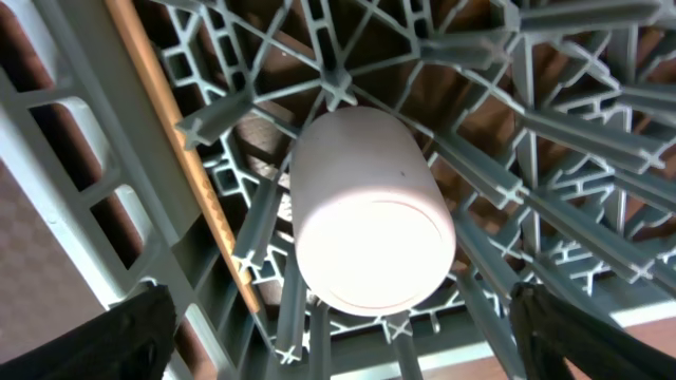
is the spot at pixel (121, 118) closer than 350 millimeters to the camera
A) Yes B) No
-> A) Yes
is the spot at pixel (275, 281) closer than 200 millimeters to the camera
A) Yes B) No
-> B) No
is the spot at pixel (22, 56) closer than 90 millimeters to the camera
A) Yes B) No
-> B) No
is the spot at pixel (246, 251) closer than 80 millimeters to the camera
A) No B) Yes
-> A) No
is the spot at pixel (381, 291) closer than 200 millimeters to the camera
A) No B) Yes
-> B) Yes
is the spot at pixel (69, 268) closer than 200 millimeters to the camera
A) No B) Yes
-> A) No
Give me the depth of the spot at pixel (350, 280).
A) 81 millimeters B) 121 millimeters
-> B) 121 millimeters
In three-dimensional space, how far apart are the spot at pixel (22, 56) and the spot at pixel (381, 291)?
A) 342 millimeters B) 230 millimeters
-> B) 230 millimeters
